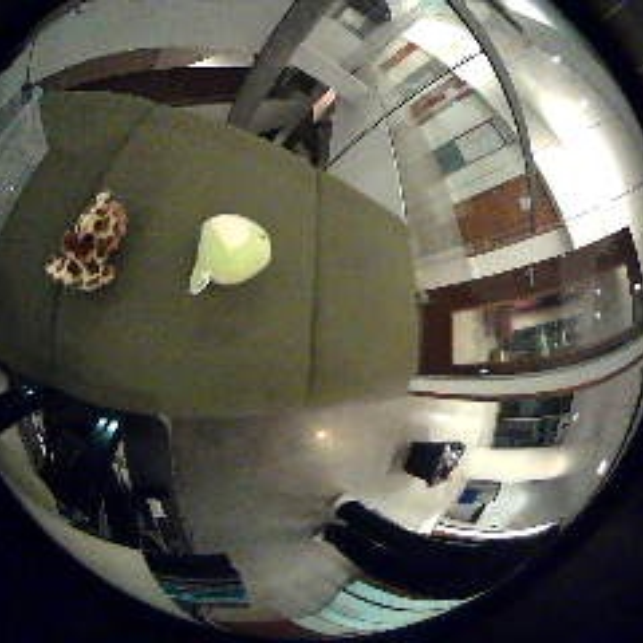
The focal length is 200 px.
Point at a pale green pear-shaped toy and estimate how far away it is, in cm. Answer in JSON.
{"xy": [234, 247], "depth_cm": 29.5}
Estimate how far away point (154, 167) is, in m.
0.354
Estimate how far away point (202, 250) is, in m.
0.305
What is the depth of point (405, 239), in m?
0.901
